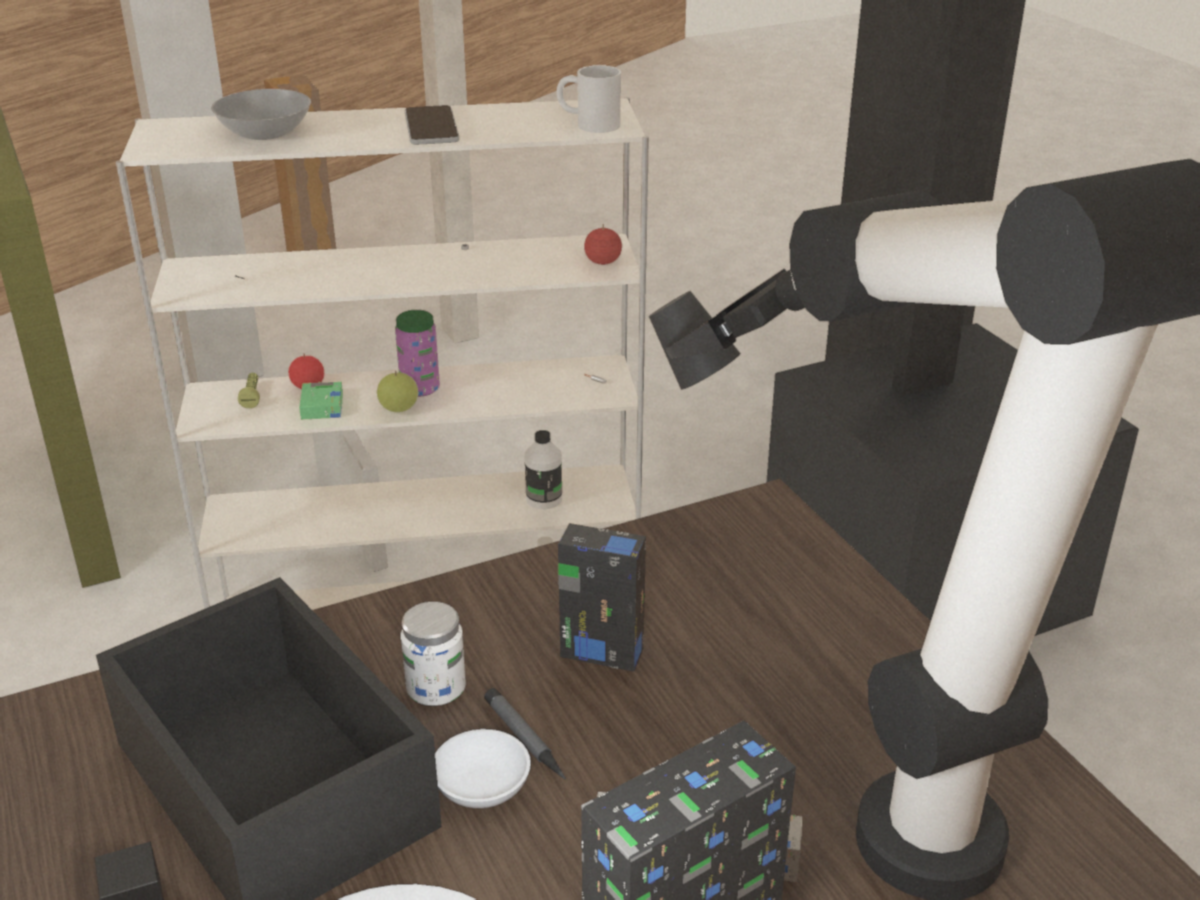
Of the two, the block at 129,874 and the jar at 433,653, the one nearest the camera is the block.
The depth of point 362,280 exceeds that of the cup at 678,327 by 0.78 m.
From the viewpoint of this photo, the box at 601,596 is 1.46 m away.
